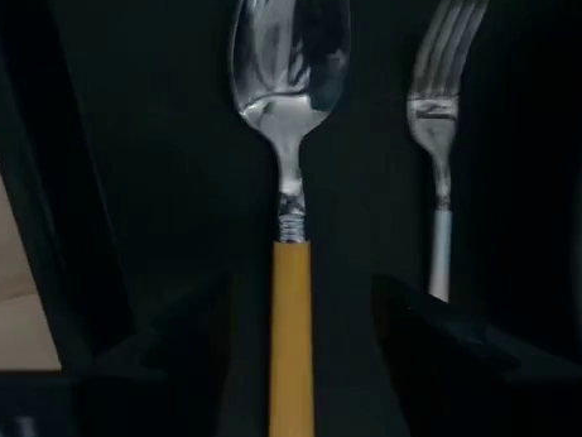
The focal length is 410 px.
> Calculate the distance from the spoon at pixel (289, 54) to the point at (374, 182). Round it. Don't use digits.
six centimetres
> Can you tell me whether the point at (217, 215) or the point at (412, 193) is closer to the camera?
the point at (217, 215)
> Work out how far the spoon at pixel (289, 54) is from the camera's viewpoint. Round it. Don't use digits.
fourteen centimetres
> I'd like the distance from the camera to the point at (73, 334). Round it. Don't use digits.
twelve centimetres
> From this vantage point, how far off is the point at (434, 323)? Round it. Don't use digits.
eight centimetres
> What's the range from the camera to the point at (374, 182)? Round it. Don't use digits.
seventeen centimetres
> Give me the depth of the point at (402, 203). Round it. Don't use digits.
seventeen centimetres
